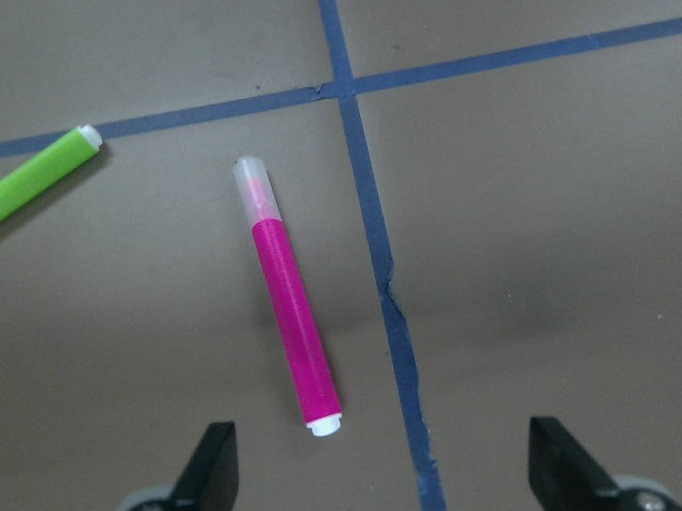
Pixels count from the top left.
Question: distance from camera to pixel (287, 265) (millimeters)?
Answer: The camera is 219 millimeters from pixel (287, 265).

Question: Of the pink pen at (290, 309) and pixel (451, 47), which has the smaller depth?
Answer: The nearer one is the pink pen at (290, 309).

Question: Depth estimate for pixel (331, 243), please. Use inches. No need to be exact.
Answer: 9 inches.

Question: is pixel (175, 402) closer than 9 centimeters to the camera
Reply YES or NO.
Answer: NO

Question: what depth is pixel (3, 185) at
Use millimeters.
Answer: Pixel (3, 185) sits about 242 millimeters away.

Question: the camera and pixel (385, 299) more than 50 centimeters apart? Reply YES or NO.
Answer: NO

